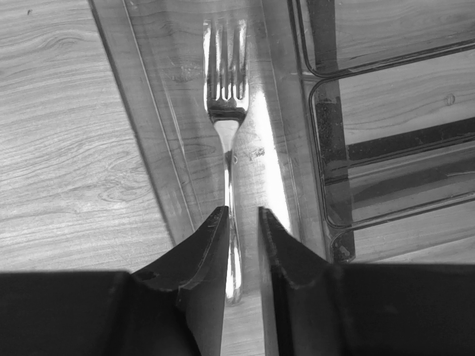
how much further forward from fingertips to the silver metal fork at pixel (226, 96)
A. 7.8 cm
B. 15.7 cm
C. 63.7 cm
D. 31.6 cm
A
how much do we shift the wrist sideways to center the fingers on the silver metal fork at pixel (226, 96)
Left 1.0 cm.
